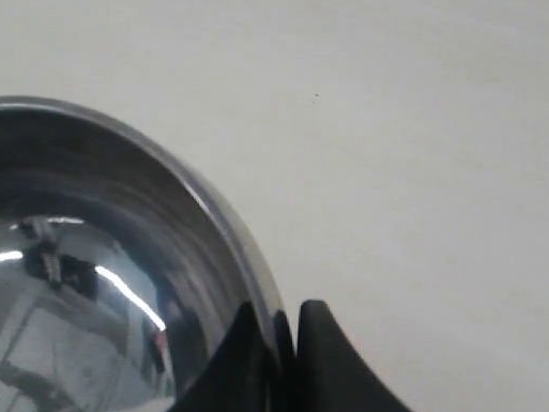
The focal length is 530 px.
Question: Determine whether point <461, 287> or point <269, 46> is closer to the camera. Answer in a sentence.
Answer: That would be point <461, 287>.

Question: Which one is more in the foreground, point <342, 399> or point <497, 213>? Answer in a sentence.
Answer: Point <342, 399> is closer to the camera.

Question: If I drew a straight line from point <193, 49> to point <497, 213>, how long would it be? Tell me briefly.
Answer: Looks like 279 mm.

